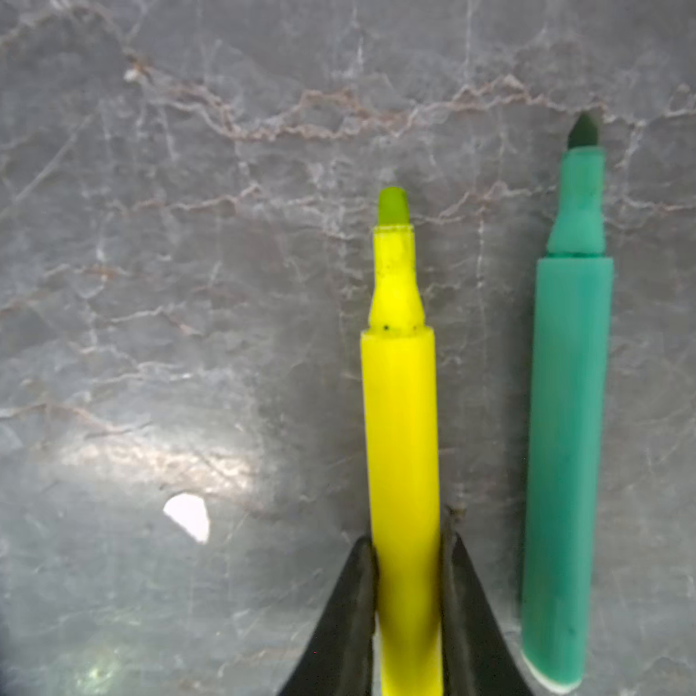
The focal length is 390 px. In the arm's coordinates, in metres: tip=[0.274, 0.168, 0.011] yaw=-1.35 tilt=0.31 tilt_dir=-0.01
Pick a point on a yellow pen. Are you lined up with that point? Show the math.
Yellow pen: at (397, 341)
Where the gripper would land: (401, 559)
Offset right in the picture ≈ -0.002 m
Offset up in the picture ≈ 0.053 m
Picture right, in the arm's axes = (cos(yaw), sin(yaw)) = (cos(-1.35), sin(-1.35)) = (0.219, -0.976)
Picture up, in the arm's axes = (-sin(yaw), cos(yaw)) = (0.976, 0.219)
Move = offset right * picture right + offset up * picture up = -0.002 * (0.219, -0.976) + 0.053 * (0.976, 0.219) = (0.051, 0.014) m
Goal = tip + move = (0.274, 0.168) + (0.051, 0.014) = (0.325, 0.182) m
Distance to move = sqrt(0.051^2 + 0.014^2) = 0.053 m
Lined up (within 0.02 m)? 0.053 >= 0.02, so no
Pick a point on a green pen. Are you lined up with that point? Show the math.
Green pen: at (575, 269)
Where the gripper would land: (401, 559)
Offset right in the picture ≈ 0.033 m
Offset up in the picture ≈ 0.064 m
Picture right, in the arm's axes = (cos(yaw), sin(yaw)) = (cos(-1.35), sin(-1.35)) = (0.219, -0.976)
Picture up, in the arm's axes = (-sin(yaw), cos(yaw)) = (0.976, 0.219)
Move = offset right * picture right + offset up * picture up = 0.033 * (0.219, -0.976) + 0.064 * (0.976, 0.219) = (0.070, -0.018) m
Goal = tip + move = (0.274, 0.168) + (0.070, -0.018) = (0.344, 0.150) m
Distance to move = sqrt(0.070^2 + (-0.018)^2) = 0.072 m
Lined up (within 0.02 m)? 0.072 >= 0.02, so no
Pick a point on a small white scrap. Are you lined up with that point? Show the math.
Small white scrap: at (184, 508)
Where the gripper would land: (401, 559)
Offset right in the picture ≈ -0.049 m
Offset up in the picture ≈ 0.014 m
Picture right, in the arm's axes = (cos(yaw), sin(yaw)) = (cos(-1.35), sin(-1.35)) = (0.219, -0.976)
Picture up, in the arm's axes = (-sin(yaw), cos(yaw)) = (0.976, 0.219)
Move = offset right * picture right + offset up * picture up = -0.049 * (0.219, -0.976) + 0.014 * (0.976, 0.219) = (0.003, 0.051) m
Goal = tip + move = (0.274, 0.168) + (0.003, 0.051) = (0.277, 0.219) m
Distance to move = sqrt(0.003^2 + 0.051^2) = 0.051 m
Lined up (within 0.02 m)? 0.051 >= 0.02, so no
